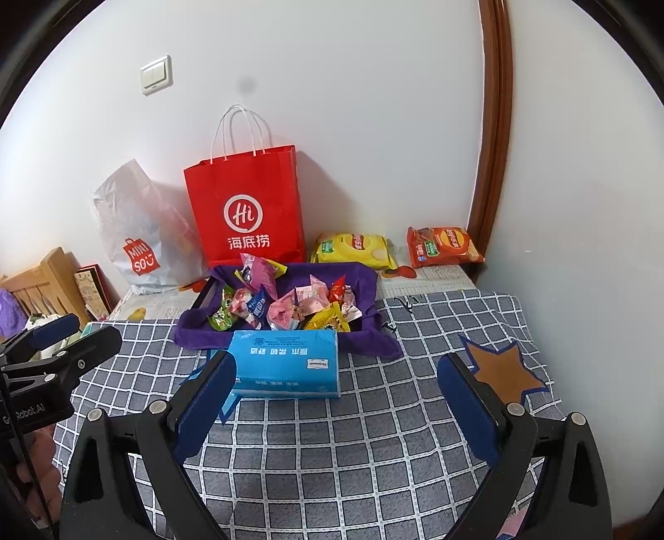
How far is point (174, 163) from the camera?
1.560 ft

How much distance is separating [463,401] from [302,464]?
248 mm

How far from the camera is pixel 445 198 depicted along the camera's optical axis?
59.8 centimetres

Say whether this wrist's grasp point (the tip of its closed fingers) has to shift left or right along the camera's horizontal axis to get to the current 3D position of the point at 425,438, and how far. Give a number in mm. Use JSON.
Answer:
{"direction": "right", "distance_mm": 109}

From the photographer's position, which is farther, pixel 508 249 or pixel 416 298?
pixel 508 249

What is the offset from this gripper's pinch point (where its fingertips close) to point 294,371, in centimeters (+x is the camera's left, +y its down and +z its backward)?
(5.4, 7.2, -17.2)

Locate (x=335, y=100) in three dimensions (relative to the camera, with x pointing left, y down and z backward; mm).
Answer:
(3, -384, -440)

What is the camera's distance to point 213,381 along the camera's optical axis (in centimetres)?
8.3

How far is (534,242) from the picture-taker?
425mm

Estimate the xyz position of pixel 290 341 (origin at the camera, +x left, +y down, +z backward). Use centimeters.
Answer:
(6.3, 7.8, -33.6)

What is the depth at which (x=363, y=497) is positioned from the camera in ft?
0.70

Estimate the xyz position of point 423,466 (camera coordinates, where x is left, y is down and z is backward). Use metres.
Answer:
(-0.102, 0.215, -0.232)

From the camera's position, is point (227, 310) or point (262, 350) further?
point (227, 310)

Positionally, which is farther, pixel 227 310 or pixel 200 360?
pixel 227 310

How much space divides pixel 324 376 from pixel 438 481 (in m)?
0.20

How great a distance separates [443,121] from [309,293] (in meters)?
0.50

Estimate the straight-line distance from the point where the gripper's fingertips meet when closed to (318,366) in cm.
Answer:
19.0

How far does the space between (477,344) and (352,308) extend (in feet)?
0.74

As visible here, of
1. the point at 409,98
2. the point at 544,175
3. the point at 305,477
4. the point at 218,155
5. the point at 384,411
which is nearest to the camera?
the point at 305,477

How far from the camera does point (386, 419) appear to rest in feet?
0.97

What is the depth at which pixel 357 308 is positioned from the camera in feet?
1.40

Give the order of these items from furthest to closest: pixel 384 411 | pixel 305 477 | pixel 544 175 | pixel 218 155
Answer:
1. pixel 218 155
2. pixel 544 175
3. pixel 384 411
4. pixel 305 477

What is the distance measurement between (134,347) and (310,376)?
1.237ft

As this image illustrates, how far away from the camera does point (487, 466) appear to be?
21.7 cm

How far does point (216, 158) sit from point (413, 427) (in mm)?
631

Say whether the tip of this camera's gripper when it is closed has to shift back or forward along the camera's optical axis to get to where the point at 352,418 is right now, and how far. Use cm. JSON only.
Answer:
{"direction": "forward", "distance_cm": 17.0}

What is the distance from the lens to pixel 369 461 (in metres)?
0.25
